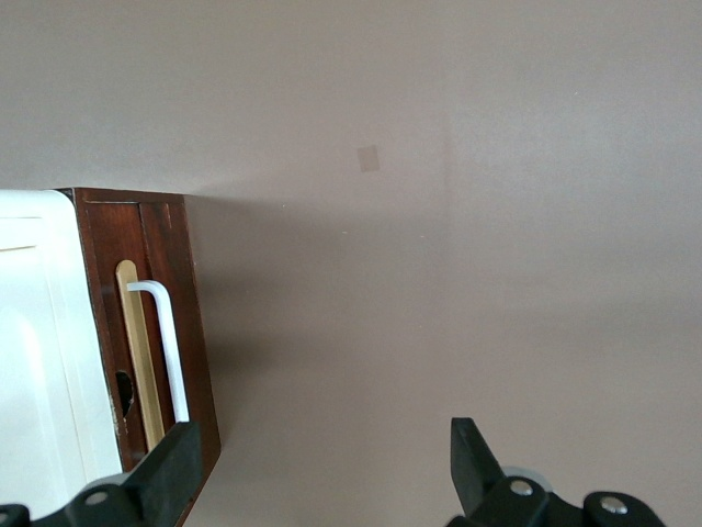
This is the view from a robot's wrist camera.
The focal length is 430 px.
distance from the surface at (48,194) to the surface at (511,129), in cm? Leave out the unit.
47.5

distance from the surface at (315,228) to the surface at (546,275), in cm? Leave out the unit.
30.0

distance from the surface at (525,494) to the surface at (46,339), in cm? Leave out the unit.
31.2

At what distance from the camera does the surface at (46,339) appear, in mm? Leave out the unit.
287

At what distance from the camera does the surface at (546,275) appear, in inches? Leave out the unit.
21.3

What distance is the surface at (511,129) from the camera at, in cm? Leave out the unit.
51.3

